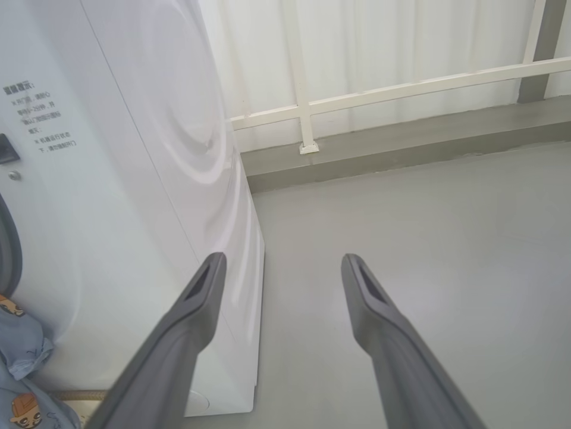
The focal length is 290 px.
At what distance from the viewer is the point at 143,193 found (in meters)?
0.24

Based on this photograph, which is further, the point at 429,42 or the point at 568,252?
the point at 429,42

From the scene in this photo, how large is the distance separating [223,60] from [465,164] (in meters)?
0.91

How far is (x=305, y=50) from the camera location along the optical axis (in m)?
1.06

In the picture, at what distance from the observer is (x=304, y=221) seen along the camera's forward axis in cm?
91.2

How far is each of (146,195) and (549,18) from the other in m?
1.38

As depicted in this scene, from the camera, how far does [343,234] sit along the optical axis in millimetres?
825

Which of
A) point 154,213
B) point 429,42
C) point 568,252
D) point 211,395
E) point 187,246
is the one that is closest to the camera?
point 154,213

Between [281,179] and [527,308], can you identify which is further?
[281,179]

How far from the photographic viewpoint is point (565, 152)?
0.96 metres

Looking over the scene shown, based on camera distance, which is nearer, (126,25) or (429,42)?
(126,25)

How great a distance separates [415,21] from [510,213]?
0.70m

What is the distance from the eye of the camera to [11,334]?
0.30 m

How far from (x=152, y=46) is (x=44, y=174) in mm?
180

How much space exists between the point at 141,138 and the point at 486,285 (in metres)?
0.66

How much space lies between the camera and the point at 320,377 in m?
0.48

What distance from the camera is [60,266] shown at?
0.934 ft

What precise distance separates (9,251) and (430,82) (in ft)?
4.05

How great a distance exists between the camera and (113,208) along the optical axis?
0.23 m

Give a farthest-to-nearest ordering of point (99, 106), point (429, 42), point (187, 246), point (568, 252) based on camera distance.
point (429, 42), point (568, 252), point (187, 246), point (99, 106)

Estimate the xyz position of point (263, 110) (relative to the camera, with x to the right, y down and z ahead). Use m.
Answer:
(-0.087, -0.395, 1.147)

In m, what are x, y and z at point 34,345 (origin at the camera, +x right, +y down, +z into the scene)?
(-0.292, 0.151, 0.307)

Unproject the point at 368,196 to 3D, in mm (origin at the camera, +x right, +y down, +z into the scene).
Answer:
(269, -58, 974)
